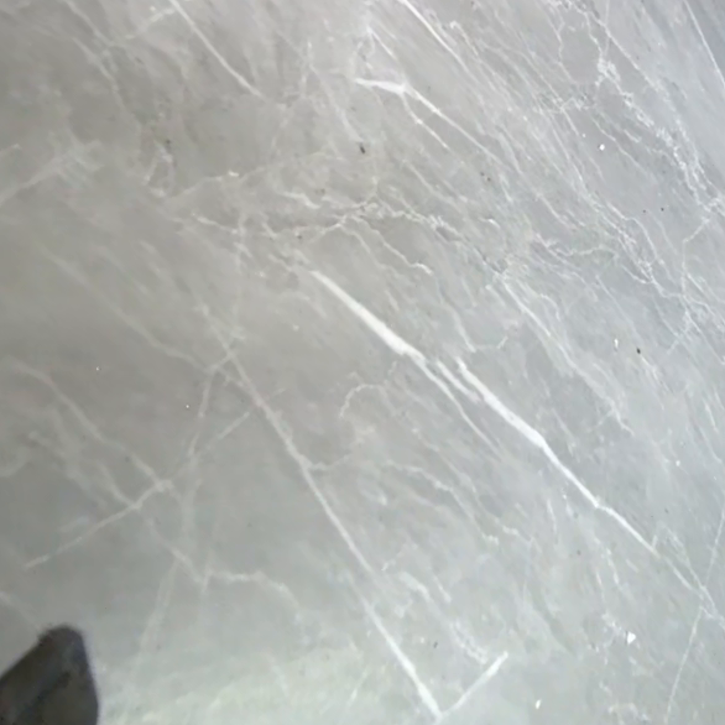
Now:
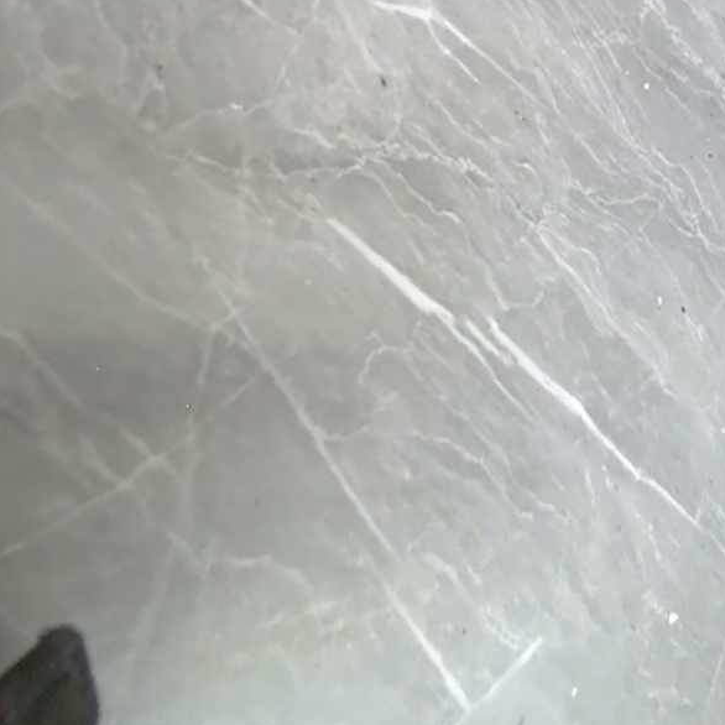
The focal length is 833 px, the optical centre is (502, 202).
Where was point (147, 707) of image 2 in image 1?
[153, 704]
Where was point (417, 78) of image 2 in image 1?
[392, 145]
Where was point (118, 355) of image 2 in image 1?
[130, 392]
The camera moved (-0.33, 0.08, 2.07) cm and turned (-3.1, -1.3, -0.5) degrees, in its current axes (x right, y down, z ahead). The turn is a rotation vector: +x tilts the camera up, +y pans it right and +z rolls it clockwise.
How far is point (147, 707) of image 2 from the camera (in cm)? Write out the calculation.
Same point in image 1: (153, 704)
Lens distortion: small, but non-square pixels can throw off triangulation
Depth by eye ≈ 11.6 cm
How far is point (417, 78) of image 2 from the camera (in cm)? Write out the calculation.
Same point in image 1: (392, 145)
Lens distortion: small, but non-square pixels can throw off triangulation
Depth by eye ≈ 16.3 cm
